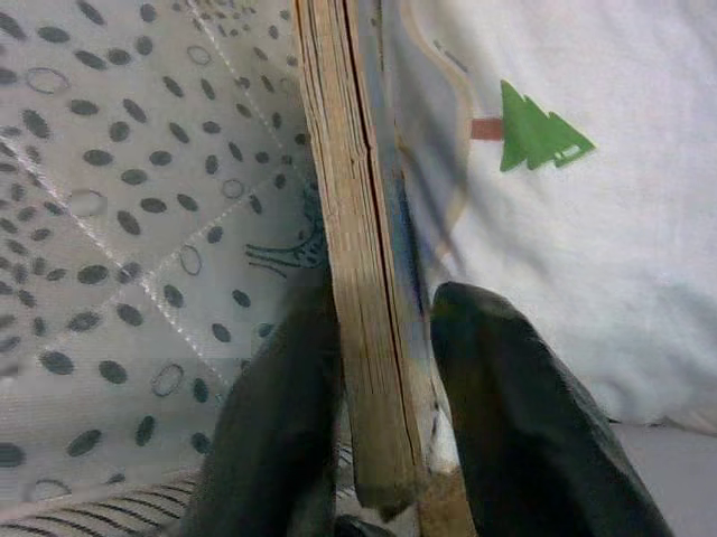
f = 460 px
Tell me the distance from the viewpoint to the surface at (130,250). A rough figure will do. 14 centimeters, roughly.
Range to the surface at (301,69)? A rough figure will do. Maybe 9 centimeters.
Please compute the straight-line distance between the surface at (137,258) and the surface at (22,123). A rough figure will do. Looks like 5 centimeters.
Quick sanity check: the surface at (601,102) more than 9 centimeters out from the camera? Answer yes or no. yes
